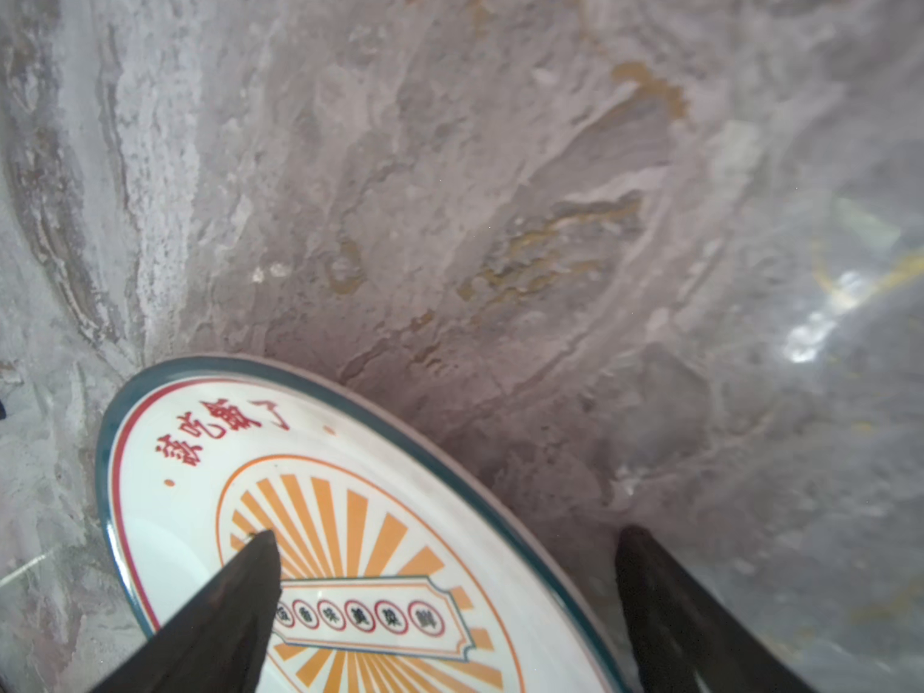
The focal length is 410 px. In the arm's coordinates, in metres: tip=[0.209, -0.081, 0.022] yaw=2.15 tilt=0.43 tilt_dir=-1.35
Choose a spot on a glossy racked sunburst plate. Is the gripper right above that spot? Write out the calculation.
Glossy racked sunburst plate: pixel (428, 600)
Where the gripper would land: (454, 538)
Offset right in the picture ≈ -0.011 m
Offset up in the picture ≈ -0.029 m
Picture right, in the arm's axes = (cos(yaw), sin(yaw)) = (cos(2.15), sin(2.15)) = (-0.547, 0.837)
Picture up, in the arm's axes = (-sin(yaw), cos(yaw)) = (-0.837, -0.547)
Move = offset right × picture right + offset up × picture up = -0.011 × (-0.547, 0.837) + (-0.029) × (-0.837, -0.547) = (0.030, 0.007) m
Target = tip + move = (0.209, -0.081) + (0.030, 0.007) = (0.239, -0.074) m
Distance to move = √(0.030² + 0.007²) = 0.031 m
Lined up (within 0.02 m)? 0.031 ≥ 0.02, so no
